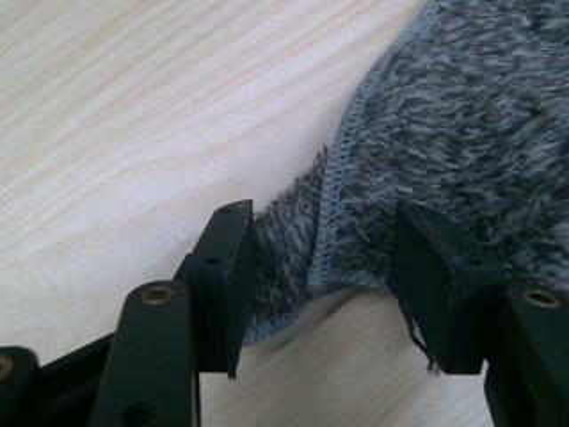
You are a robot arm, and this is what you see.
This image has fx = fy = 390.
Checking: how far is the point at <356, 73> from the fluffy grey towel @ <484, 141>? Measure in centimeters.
5.1 centimeters.
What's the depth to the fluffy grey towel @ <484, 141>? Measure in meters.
0.113 meters.
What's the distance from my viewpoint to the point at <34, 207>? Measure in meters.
0.127 meters.
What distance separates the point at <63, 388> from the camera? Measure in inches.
2.4 inches.
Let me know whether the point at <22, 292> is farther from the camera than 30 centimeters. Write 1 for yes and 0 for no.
0
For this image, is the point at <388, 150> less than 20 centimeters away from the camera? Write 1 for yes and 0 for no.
1
